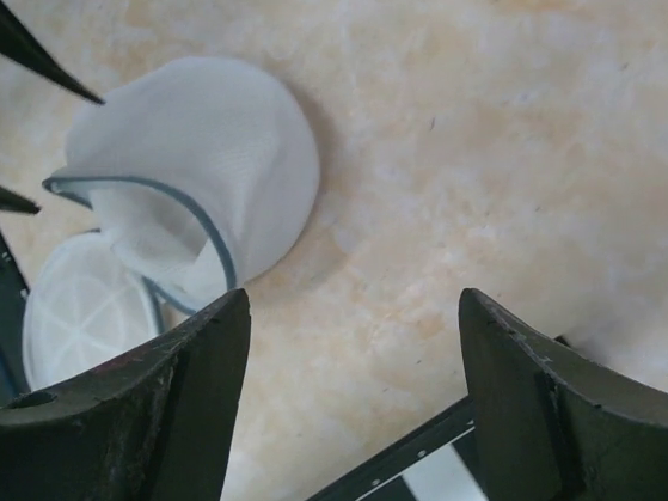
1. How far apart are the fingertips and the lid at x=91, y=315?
13.5 in
